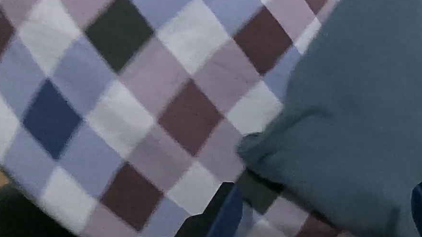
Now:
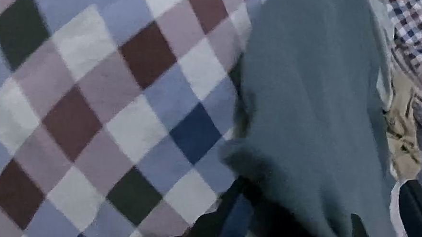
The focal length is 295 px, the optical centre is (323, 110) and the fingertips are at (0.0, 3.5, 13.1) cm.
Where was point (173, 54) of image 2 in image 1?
[288, 37]
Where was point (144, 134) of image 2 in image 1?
[265, 119]
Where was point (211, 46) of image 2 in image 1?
[322, 25]
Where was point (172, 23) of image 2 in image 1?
[282, 7]
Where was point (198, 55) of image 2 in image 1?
[312, 35]
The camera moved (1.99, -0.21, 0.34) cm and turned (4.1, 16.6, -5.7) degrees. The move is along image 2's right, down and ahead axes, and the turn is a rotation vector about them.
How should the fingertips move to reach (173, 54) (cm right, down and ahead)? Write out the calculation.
Same point in image 1: (288, 37)
Lens distortion: too large to triangulate
Depth by eye: about 12.9 cm
Right of the camera: about -7.4 cm
Down from the camera: about -2.7 cm
From the fingertips = (right, down, depth) - fingertips = (-7.4, -2.7, 12.9) - (0.0, 3.5, 13.1) = (-7.4, -6.2, -0.2) cm
Between the fingers? no
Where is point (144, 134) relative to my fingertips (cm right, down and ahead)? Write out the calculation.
Same point in image 1: (265, 119)
Lens distortion: too large to triangulate
Depth by eye: about 12.1 cm
Right of the camera: about -8.5 cm
Down from the camera: about 1.1 cm
From the fingertips = (right, down, depth) - fingertips = (-8.5, 1.1, 12.1) - (0.0, 3.5, 13.1) = (-8.5, -2.4, -1.0) cm
Between the fingers? no
